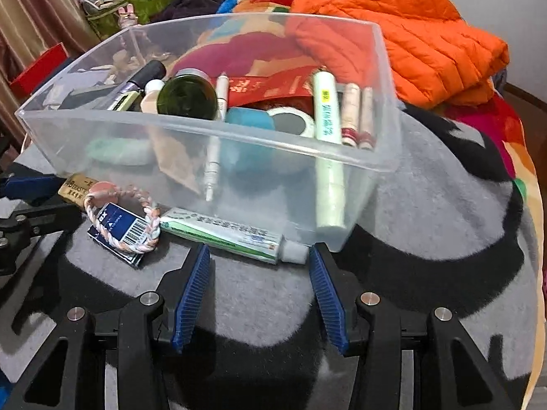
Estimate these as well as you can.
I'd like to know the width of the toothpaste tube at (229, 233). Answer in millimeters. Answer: 14 mm
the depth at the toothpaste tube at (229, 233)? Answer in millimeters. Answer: 122 mm
